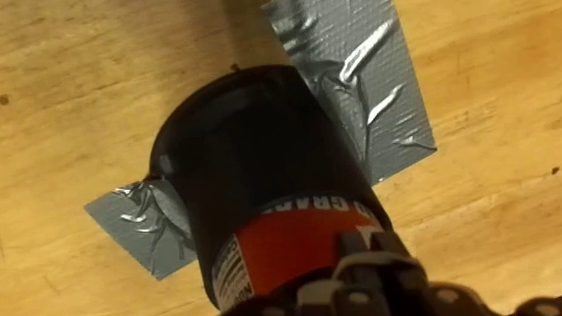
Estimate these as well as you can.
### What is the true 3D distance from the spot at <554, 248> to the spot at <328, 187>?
Approximately 0.262 meters.

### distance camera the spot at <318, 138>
The camera is 0.249 meters from the spot at <318, 138>.

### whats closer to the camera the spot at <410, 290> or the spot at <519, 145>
The spot at <410, 290> is closer to the camera.

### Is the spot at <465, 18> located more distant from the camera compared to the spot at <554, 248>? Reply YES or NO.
NO.

